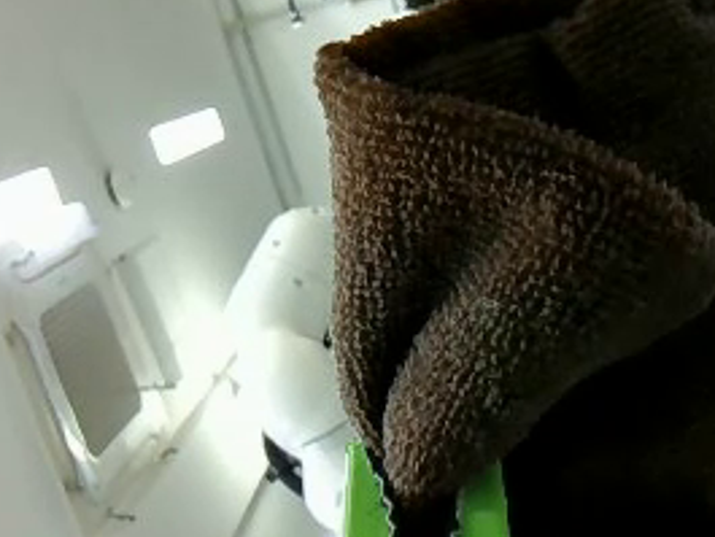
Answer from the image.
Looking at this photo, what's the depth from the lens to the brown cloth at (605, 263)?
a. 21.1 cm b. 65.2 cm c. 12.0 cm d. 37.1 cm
c. 12.0 cm
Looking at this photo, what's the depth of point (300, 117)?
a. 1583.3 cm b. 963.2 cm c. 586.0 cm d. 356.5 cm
c. 586.0 cm
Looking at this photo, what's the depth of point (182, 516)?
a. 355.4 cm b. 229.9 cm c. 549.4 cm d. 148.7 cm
a. 355.4 cm
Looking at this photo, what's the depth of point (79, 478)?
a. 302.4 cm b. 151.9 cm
a. 302.4 cm
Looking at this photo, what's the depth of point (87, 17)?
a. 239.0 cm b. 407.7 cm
b. 407.7 cm
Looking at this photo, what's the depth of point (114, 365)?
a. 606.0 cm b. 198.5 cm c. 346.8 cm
c. 346.8 cm
